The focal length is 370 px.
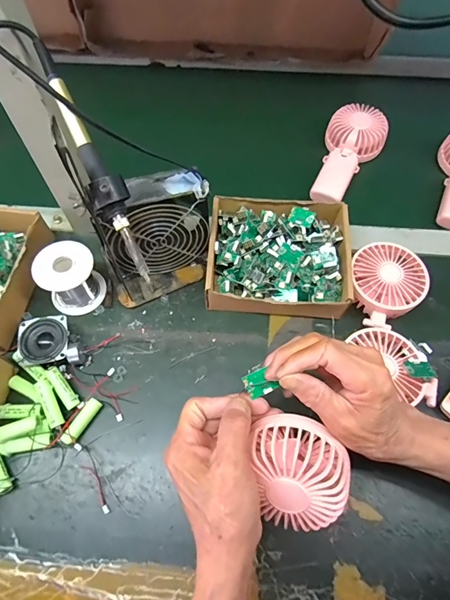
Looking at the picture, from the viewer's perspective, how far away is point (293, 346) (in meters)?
0.292

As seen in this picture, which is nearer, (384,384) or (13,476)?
(384,384)

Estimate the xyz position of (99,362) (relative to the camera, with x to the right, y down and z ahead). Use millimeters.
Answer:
(-142, 71, 424)

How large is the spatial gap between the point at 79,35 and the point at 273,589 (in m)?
0.840

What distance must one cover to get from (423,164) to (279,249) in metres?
0.483

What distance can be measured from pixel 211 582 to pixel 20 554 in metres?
0.209

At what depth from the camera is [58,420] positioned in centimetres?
38.2

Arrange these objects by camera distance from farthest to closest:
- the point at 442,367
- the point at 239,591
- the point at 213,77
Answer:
1. the point at 213,77
2. the point at 442,367
3. the point at 239,591

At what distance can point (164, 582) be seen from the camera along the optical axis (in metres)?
0.336

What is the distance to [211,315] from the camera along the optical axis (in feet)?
1.477

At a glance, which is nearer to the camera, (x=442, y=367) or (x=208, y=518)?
(x=208, y=518)

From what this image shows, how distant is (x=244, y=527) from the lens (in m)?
0.249

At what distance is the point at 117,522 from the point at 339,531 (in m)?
0.210

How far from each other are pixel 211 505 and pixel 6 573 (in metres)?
0.231

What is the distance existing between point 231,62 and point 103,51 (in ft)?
0.758

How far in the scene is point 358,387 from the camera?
0.269 m

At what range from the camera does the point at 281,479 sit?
28.0 cm

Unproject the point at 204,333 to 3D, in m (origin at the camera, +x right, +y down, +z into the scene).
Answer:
(-0.024, 0.040, 0.440)

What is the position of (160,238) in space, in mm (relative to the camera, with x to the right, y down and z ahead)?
(-72, -69, 417)

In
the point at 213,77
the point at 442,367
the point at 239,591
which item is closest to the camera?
the point at 239,591

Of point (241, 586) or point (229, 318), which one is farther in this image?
point (229, 318)

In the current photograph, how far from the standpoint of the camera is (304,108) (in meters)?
0.712

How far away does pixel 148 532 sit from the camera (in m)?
0.351
